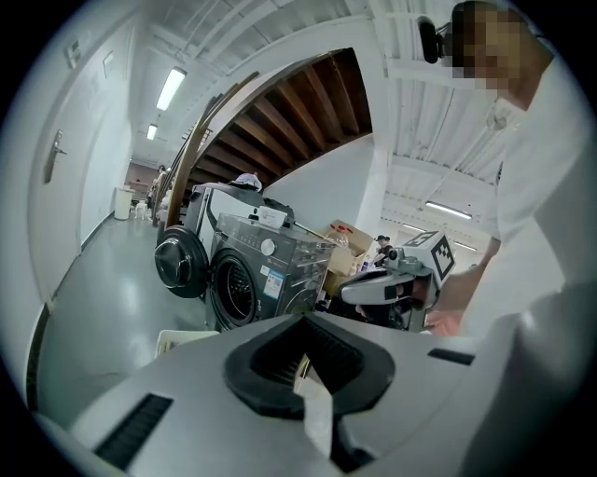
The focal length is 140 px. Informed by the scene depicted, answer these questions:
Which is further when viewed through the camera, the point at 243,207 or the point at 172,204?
the point at 172,204

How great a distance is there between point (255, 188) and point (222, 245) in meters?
0.716

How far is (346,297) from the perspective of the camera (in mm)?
176

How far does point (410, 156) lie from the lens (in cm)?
188.4

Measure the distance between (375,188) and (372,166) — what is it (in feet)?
1.556

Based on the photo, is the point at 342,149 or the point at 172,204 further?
the point at 342,149

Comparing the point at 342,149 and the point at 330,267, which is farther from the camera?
the point at 342,149

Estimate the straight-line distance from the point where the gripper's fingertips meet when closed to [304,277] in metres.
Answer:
0.570

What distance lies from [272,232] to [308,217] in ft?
5.391

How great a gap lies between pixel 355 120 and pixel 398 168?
4.233 ft

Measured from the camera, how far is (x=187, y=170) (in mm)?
1461

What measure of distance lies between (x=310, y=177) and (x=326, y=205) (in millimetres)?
554

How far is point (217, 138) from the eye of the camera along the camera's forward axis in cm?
126.6

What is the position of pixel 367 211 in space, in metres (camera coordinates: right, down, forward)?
(1.050, -0.445, 2.096)

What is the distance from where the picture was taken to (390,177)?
9.267 feet

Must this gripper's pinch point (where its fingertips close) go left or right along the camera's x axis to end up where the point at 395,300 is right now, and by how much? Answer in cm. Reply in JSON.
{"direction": "right", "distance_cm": 12.3}

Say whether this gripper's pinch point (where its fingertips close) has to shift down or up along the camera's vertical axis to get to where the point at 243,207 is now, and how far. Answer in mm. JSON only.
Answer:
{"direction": "up", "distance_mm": 324}

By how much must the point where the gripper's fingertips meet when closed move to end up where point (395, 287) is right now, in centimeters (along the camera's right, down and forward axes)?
(12.1, 1.2, 5.5)

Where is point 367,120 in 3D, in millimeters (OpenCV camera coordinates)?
(915, -1659, 1495)

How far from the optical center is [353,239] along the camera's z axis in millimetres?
1675

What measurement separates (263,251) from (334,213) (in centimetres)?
161.0

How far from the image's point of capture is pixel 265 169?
2.092m

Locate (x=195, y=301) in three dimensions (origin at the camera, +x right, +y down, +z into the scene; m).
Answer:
(-0.983, 0.576, 1.067)

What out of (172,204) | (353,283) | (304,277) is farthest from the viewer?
(172,204)

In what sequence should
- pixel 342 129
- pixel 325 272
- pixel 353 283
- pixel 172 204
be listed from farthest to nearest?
1. pixel 342 129
2. pixel 172 204
3. pixel 325 272
4. pixel 353 283

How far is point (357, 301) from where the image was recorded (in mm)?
172

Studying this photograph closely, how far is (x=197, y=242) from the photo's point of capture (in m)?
0.735
